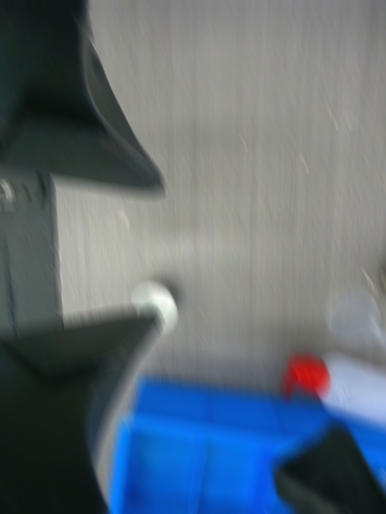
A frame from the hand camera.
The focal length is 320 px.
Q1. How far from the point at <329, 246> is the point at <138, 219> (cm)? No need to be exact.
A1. Approx. 22 centimeters.

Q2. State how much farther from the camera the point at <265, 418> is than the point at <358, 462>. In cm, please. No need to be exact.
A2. Approx. 15 centimeters.

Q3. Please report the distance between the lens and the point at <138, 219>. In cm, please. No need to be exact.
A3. Approx. 37 centimeters.

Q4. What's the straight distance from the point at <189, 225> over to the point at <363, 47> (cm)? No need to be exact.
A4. Approx. 26 centimeters.

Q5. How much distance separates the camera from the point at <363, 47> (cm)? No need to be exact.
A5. Approx. 33 centimeters.

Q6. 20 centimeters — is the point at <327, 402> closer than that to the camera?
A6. No.

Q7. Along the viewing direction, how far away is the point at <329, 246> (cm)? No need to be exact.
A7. Approx. 37 centimeters.

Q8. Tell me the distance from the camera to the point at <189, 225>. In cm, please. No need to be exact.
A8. Approx. 37 centimeters.

